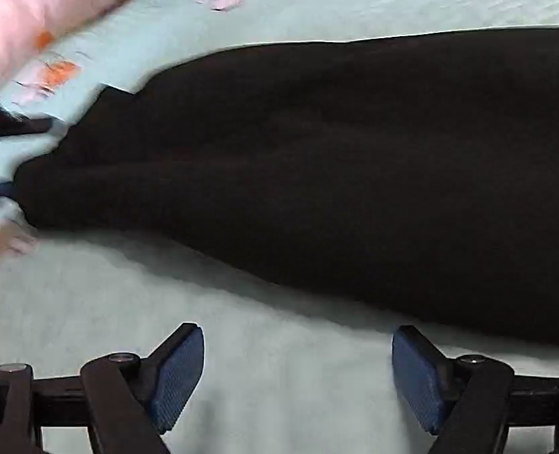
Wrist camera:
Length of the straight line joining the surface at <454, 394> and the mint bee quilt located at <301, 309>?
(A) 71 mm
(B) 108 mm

B

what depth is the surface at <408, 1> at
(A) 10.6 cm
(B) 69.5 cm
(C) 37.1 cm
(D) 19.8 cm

C

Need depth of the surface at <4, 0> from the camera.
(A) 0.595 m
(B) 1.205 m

A

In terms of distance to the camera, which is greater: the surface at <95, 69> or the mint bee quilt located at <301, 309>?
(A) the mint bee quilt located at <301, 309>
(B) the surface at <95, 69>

B

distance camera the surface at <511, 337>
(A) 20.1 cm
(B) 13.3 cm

B

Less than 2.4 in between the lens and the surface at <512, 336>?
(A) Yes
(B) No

B

